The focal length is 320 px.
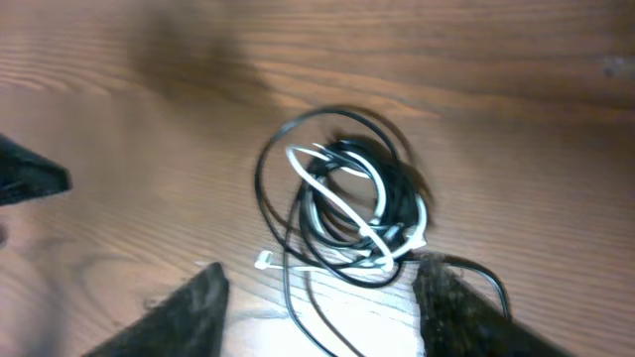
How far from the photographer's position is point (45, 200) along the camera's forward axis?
1.364ft

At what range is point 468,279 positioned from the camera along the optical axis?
0.757ft

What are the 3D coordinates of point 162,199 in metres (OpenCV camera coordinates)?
(-0.163, 0.024, 0.343)

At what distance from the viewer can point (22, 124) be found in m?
0.450

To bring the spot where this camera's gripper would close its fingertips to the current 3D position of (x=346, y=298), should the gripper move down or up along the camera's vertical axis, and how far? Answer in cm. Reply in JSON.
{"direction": "down", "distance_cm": 6.4}

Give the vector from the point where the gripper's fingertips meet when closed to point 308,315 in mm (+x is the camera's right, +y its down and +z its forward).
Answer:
(-5, 83, 177)

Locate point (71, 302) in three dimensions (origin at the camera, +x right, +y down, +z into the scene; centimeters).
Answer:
(-28.9, 15.0, 37.9)

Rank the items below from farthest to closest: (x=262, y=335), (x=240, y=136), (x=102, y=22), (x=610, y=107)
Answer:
(x=102, y=22) > (x=240, y=136) > (x=262, y=335) > (x=610, y=107)

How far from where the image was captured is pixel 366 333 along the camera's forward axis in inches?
9.95

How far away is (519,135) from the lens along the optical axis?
0.747 ft

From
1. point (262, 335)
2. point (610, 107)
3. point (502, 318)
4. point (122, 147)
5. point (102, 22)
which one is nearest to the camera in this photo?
point (502, 318)

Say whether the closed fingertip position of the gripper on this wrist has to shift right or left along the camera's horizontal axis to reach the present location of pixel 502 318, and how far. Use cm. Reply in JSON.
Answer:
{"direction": "right", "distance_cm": 3.7}

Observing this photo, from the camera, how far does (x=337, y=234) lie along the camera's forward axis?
26.9 cm

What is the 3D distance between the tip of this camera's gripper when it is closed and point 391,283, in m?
0.173

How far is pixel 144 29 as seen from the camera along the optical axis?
379mm

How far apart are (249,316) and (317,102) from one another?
0.666 feet

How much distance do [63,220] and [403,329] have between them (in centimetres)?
41.7

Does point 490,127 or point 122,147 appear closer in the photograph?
point 490,127

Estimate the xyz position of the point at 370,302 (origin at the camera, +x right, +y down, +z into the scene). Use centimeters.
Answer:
(4.4, 10.0, 25.4)

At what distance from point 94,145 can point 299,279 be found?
0.307 m

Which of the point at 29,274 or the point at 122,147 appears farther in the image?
the point at 29,274

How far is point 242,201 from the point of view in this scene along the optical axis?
0.306m

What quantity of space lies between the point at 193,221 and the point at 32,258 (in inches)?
10.54

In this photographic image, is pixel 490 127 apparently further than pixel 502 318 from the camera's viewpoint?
Yes

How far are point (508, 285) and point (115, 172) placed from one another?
1.326 ft

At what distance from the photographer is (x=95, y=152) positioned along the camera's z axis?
0.388 meters

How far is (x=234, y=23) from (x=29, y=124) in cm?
34.6
